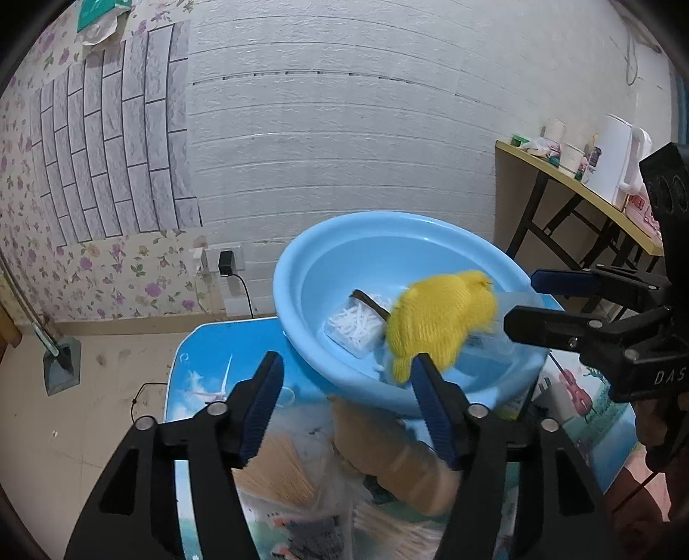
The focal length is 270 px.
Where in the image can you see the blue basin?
(301,310)

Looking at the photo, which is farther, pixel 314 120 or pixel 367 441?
pixel 314 120

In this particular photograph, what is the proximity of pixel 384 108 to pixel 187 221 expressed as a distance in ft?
2.03

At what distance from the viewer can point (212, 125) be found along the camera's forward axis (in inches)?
19.32

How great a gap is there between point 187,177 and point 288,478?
2.302 ft

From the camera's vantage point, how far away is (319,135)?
1.901ft

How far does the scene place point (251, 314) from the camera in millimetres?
922

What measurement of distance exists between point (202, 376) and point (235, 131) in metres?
0.57

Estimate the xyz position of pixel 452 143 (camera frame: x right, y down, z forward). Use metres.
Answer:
(0.313, -0.425, 0.649)

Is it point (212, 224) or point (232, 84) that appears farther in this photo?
point (212, 224)

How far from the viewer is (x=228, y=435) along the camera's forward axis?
6.4cm

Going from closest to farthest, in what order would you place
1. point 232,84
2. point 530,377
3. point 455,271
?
point 530,377
point 455,271
point 232,84

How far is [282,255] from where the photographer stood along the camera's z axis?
0.761ft

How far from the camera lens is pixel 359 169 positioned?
0.66 m

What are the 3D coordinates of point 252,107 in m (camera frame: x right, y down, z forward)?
(-0.223, -0.426, 0.491)

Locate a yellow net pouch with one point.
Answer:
[439, 325]

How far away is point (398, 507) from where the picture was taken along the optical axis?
0.15 meters

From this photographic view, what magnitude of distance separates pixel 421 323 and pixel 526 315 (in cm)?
8.8

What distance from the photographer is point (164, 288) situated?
2.507ft
